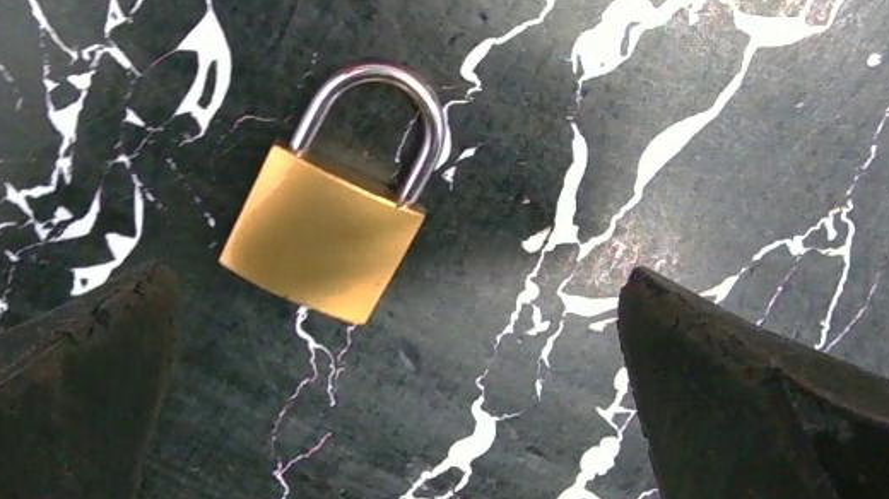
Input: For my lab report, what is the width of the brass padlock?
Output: That'd be about 1.4in.
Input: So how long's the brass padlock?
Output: Around 2.3in, longest side.
